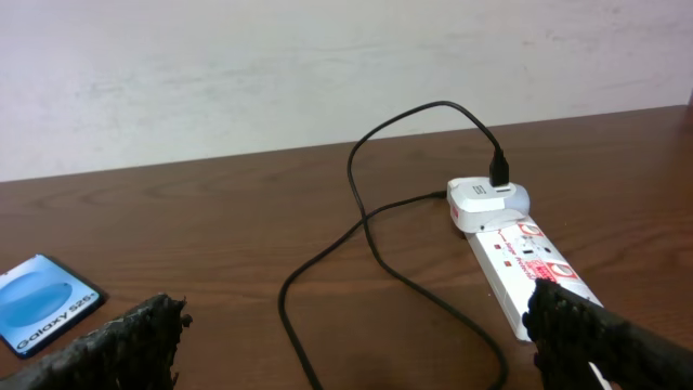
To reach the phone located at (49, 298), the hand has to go left.
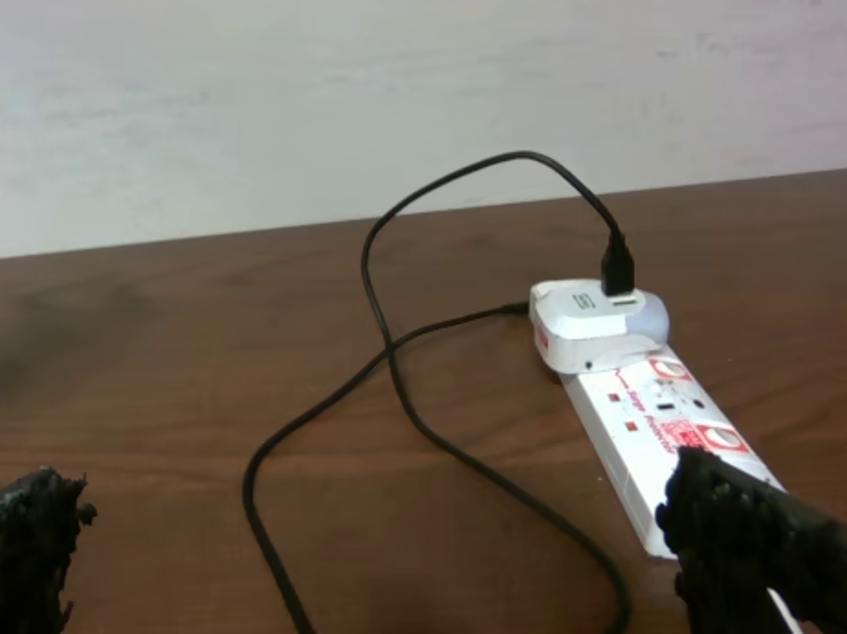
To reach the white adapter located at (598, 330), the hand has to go right.
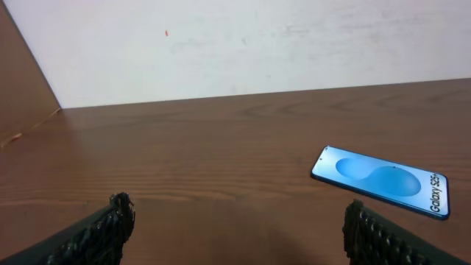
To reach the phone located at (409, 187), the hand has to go right.
